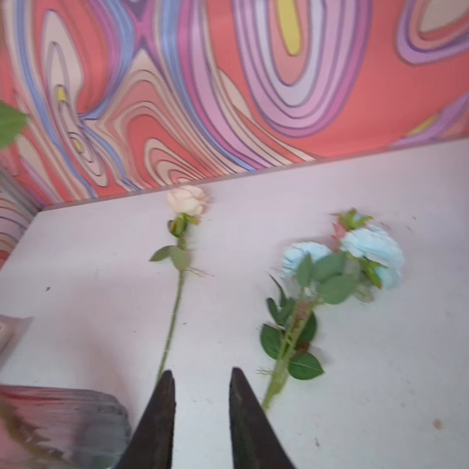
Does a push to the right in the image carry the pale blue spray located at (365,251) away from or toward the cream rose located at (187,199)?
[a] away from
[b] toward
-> a
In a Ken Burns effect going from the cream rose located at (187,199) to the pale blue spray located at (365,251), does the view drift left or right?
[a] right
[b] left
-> a
